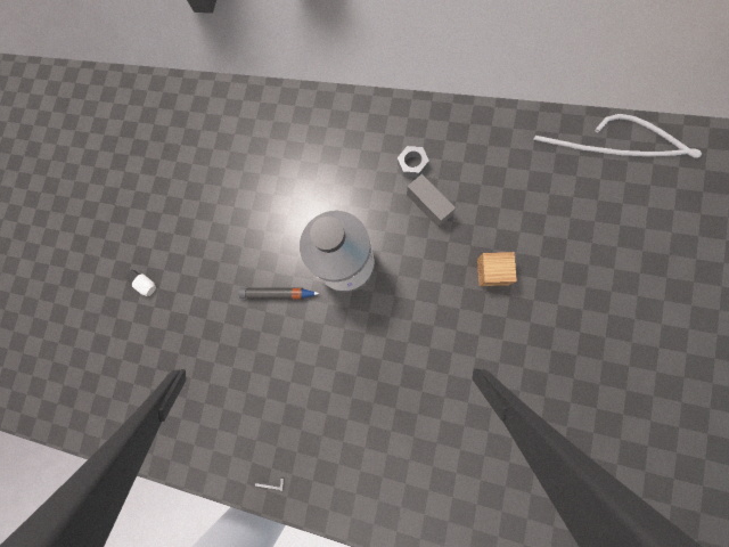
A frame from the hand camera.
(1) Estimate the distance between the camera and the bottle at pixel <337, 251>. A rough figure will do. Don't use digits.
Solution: Thirty-seven centimetres.
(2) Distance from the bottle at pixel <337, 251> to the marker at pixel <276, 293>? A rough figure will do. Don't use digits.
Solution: Fifteen centimetres.
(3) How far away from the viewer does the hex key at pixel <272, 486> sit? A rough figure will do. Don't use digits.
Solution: Forty-six centimetres.
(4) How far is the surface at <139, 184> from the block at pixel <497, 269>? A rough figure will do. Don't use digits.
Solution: Forty-eight centimetres.
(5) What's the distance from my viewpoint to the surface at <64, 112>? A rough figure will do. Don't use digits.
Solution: Fifty-seven centimetres.
